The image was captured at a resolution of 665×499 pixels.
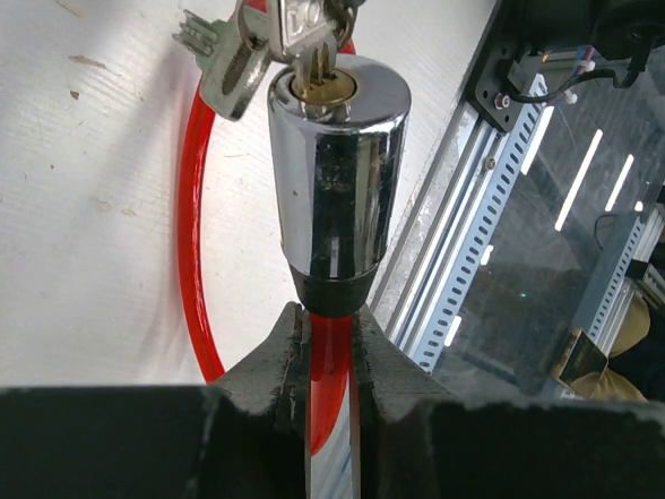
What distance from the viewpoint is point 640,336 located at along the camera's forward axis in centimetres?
89.5

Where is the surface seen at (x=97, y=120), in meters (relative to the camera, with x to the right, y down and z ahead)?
(-0.114, -0.063, 0.215)

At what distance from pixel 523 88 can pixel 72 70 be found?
351 mm

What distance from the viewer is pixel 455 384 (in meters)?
0.47

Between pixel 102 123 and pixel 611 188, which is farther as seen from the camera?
pixel 611 188

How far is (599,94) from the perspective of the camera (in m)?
0.50

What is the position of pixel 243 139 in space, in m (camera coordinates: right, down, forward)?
(-0.052, -0.064, 0.261)

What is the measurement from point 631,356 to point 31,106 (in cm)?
110.9

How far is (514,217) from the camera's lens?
1.489ft

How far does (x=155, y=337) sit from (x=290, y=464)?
0.21m

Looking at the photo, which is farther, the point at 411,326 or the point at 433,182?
the point at 411,326

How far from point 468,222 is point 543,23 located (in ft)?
0.56

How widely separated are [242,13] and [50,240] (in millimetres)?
192

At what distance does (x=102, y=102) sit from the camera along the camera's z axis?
21.4 centimetres

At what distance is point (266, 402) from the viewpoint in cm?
6.6

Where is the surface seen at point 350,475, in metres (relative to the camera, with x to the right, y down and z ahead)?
(0.016, 0.206, 0.397)

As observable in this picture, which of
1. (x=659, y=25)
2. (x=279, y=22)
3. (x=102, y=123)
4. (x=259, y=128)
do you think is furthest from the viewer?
(x=659, y=25)

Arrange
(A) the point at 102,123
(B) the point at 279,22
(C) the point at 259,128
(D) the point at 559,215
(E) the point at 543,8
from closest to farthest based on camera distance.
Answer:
(B) the point at 279,22, (A) the point at 102,123, (C) the point at 259,128, (E) the point at 543,8, (D) the point at 559,215

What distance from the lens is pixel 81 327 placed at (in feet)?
0.76

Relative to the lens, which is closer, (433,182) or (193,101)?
(193,101)

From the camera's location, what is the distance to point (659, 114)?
61.0 centimetres

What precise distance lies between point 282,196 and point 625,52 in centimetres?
34.2

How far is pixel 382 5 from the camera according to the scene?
296 millimetres
